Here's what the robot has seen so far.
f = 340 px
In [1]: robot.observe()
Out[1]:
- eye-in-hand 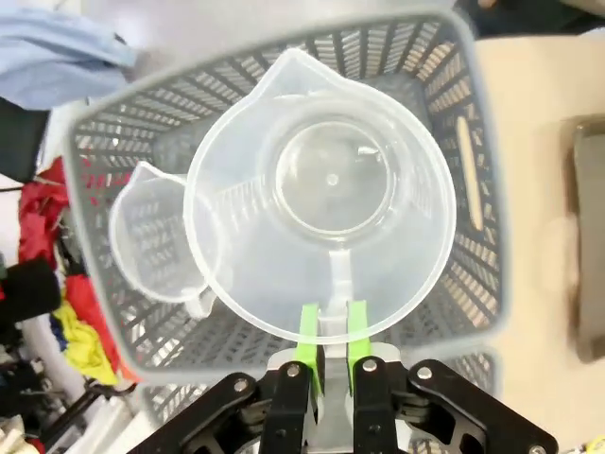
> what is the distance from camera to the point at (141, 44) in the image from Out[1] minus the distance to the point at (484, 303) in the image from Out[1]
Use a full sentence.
Compared with the point at (484, 303) in the image from Out[1], the point at (141, 44) in the image from Out[1] is farther from the lens by 39.2 in.
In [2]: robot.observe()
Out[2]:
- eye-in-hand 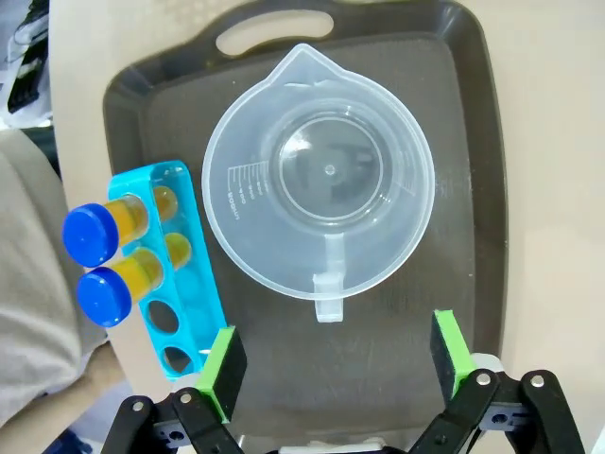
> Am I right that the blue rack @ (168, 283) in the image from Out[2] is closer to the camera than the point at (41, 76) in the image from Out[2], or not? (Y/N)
Y
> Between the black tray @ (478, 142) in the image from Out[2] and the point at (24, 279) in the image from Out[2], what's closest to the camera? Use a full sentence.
Between the black tray @ (478, 142) in the image from Out[2] and the point at (24, 279) in the image from Out[2], the one more in the foreground is the black tray @ (478, 142) in the image from Out[2].
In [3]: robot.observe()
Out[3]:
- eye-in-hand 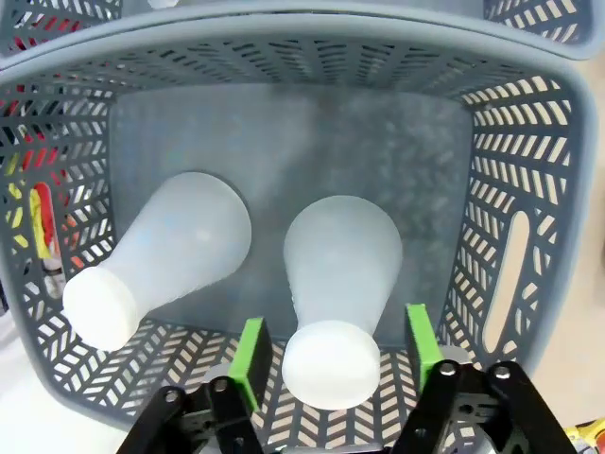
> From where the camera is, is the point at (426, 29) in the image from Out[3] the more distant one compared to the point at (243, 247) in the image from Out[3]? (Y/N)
N
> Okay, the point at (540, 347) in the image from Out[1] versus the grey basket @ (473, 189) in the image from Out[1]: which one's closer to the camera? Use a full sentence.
When the point at (540, 347) in the image from Out[1] and the grey basket @ (473, 189) in the image from Out[1] are compared by distance to the camera, the closer is the grey basket @ (473, 189) in the image from Out[1].
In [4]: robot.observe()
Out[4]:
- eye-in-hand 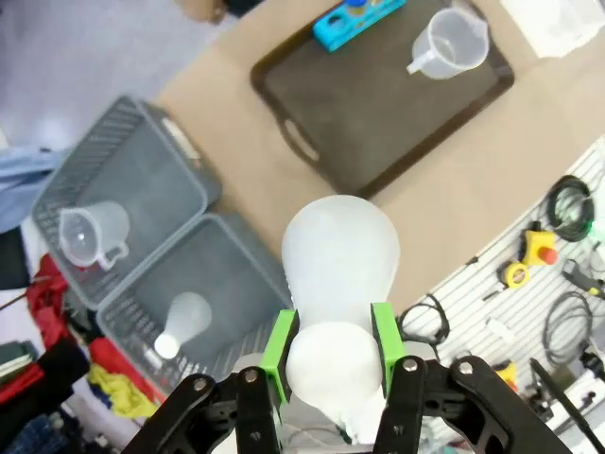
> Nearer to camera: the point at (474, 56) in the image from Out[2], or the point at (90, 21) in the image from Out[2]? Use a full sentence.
In the comparison between the point at (474, 56) in the image from Out[2] and the point at (90, 21) in the image from Out[2], the closer to the camera is the point at (474, 56) in the image from Out[2].
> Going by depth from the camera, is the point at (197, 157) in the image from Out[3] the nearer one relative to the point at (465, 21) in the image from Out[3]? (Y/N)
N
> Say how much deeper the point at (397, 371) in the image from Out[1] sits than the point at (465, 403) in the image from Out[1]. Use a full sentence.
Along the viewing axis, the point at (397, 371) in the image from Out[1] lies beyond the point at (465, 403) in the image from Out[1] by 0.8 in.
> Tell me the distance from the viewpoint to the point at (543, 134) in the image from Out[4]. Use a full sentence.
From the lens, the point at (543, 134) in the image from Out[4] is about 20.9 in away.
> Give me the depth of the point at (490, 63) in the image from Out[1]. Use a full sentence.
The point at (490, 63) in the image from Out[1] has a depth from the camera of 11.0 in.
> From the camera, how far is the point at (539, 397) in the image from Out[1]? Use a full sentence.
By my estimate, the point at (539, 397) in the image from Out[1] is 13.4 in from the camera.
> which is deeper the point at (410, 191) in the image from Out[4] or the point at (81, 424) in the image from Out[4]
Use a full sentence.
Given the point at (410, 191) in the image from Out[4] and the point at (81, 424) in the image from Out[4], the farther one from the lens is the point at (81, 424) in the image from Out[4].
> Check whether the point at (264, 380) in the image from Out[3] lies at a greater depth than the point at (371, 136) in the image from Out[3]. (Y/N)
N
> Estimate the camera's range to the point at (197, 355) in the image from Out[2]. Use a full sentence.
Looking through the camera, the point at (197, 355) in the image from Out[2] is about 9.3 in away.
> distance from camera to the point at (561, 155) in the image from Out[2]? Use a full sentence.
The point at (561, 155) in the image from Out[2] lies at roughly 8.6 in from the camera.
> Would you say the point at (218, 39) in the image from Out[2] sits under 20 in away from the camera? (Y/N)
Y
